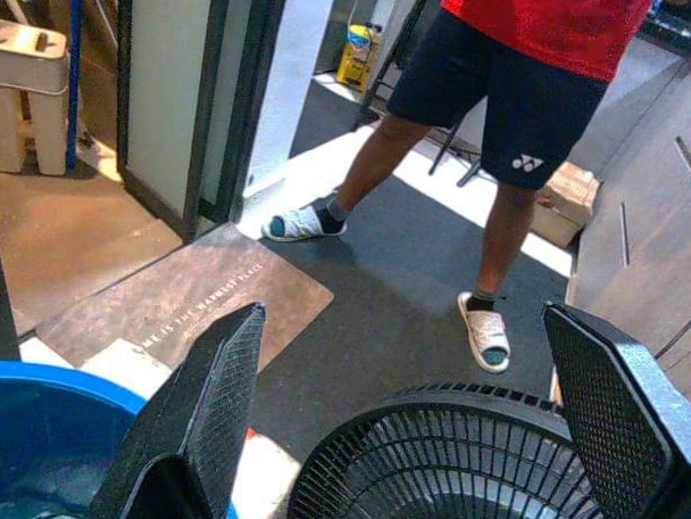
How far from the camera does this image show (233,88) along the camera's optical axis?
102.1 centimetres

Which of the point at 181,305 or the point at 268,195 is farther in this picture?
the point at 268,195

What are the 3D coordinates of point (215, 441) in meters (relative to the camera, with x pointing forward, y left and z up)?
(0.079, 0.022, -0.031)

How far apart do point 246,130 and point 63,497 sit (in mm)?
854

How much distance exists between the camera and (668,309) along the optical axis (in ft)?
2.92

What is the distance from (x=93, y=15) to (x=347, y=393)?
3.606 feet

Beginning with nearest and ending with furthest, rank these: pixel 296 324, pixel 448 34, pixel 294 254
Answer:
1. pixel 448 34
2. pixel 296 324
3. pixel 294 254

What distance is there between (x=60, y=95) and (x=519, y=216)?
3.736 feet

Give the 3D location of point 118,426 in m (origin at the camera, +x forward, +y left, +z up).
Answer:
(0.318, 0.156, -0.115)

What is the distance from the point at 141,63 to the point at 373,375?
876mm

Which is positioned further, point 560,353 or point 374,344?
point 374,344

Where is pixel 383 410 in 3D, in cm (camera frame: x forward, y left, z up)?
(31.8, -2.7, -10.5)

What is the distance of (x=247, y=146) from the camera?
3.675 ft

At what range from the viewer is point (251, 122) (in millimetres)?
1080

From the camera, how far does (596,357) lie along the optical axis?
87 millimetres

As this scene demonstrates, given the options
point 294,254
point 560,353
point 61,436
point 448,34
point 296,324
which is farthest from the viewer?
point 294,254

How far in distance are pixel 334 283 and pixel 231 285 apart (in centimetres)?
27.2

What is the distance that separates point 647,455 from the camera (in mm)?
70

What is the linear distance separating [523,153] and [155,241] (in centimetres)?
88.0

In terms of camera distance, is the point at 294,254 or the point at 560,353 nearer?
the point at 560,353

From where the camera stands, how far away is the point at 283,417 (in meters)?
0.90

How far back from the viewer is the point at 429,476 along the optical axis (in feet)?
1.06

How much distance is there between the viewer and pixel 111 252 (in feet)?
3.50
